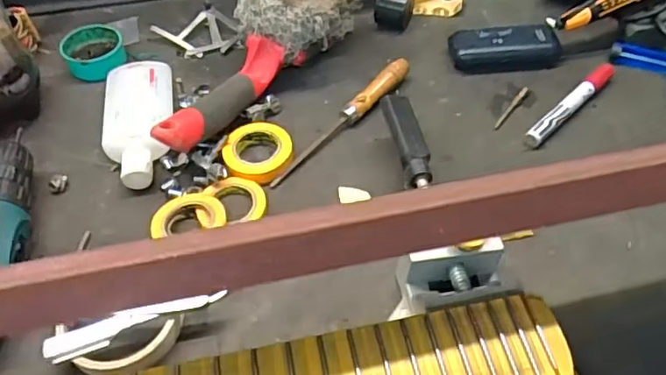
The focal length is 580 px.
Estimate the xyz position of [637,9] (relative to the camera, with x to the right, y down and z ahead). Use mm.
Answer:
(312, -183, 597)

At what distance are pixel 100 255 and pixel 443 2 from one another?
0.502m

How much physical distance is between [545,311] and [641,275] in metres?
0.133

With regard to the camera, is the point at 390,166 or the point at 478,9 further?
the point at 478,9

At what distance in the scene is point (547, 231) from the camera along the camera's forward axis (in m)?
0.465

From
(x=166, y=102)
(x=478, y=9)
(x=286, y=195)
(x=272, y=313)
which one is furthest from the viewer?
(x=478, y=9)

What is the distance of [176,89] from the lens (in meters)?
0.564

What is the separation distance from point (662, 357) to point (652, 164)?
6.35 inches

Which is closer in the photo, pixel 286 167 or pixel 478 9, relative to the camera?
pixel 286 167

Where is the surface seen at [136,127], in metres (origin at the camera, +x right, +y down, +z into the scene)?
(-0.183, -0.056, 0.540)

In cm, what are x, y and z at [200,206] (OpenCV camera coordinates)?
(-10.9, 1.5, 47.8)

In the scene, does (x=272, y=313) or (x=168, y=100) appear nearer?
(x=272, y=313)

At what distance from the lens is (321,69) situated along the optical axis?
59.6 centimetres

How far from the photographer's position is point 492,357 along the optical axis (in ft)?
1.117

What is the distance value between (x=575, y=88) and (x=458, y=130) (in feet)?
0.410

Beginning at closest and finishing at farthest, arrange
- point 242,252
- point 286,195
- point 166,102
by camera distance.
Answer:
point 242,252 → point 286,195 → point 166,102

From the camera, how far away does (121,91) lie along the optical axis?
0.555 meters

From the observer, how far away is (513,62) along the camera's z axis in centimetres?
58.7

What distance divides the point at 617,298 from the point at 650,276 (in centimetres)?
3.7

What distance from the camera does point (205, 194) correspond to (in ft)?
1.601

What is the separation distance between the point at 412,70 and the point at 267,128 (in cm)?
17.3

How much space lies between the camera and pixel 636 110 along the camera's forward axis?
0.552 meters

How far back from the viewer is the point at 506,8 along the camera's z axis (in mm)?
679
